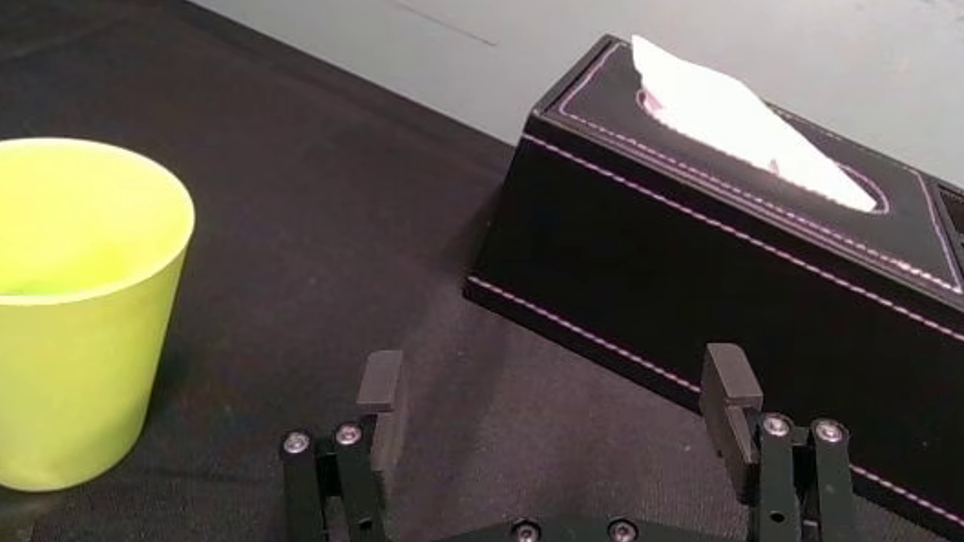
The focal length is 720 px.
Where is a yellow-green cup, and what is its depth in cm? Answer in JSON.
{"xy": [44, 311], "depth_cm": 15.3}
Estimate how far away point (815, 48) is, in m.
0.600
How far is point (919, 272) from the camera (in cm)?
25.5
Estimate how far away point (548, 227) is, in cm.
28.6
